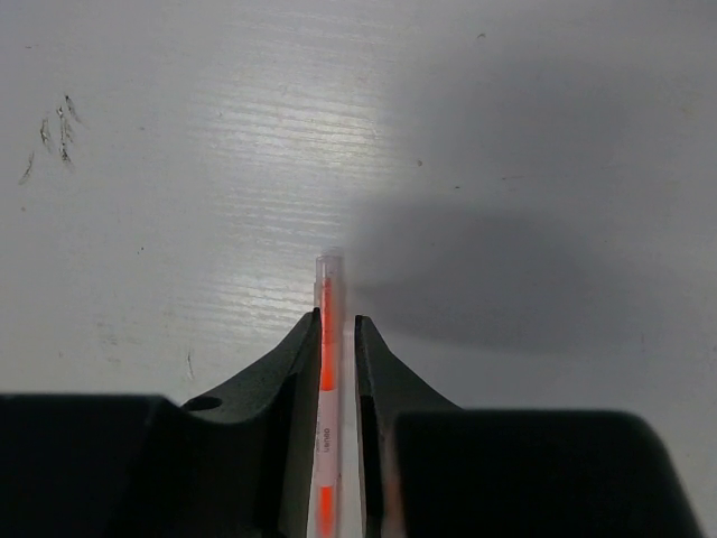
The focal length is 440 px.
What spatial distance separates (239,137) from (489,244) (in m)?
0.100

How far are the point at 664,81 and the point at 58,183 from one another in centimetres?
22.3

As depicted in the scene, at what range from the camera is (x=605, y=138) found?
14.6 centimetres

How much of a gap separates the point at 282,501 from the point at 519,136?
0.437 ft

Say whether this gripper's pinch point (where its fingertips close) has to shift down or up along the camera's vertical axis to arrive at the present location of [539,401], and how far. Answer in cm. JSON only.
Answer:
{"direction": "down", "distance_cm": 3.5}

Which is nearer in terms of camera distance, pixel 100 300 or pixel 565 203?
pixel 565 203

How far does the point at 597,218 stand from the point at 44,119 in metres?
0.210

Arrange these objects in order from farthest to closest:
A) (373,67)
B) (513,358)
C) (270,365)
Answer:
(513,358) → (373,67) → (270,365)

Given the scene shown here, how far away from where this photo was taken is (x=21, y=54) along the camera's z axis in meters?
0.162

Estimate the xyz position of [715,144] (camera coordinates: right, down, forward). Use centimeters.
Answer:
(11.7, -4.2, 14.2)

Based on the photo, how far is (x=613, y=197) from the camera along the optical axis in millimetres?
151

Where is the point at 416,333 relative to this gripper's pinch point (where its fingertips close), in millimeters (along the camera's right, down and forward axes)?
(29, 7, 25)

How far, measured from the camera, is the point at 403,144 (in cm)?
15.4

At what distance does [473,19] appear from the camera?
0.141m

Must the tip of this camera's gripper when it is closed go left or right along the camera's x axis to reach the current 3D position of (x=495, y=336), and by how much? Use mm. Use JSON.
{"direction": "right", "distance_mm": 60}

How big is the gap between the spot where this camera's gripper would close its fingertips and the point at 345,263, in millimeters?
29

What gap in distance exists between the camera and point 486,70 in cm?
14.4

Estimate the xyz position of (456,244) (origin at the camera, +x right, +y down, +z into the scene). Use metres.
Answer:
(0.037, -0.010, 0.162)

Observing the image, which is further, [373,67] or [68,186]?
[68,186]

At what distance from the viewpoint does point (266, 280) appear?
175mm

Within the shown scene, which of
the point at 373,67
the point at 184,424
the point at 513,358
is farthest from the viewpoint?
the point at 513,358

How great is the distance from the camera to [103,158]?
0.556ft

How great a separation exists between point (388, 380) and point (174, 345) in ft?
0.431

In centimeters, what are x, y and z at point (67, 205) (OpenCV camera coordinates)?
(-11.8, -2.7, 17.7)

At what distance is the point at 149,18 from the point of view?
0.153 m

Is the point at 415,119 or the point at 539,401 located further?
the point at 539,401

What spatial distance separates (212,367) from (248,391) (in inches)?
4.62
